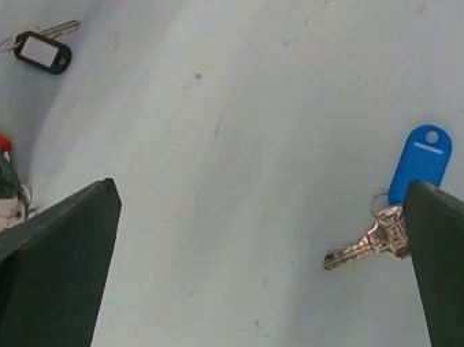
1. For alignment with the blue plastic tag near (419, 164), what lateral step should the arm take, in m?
Right: 0.077 metres.
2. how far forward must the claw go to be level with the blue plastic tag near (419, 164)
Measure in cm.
7.2 centimetres.
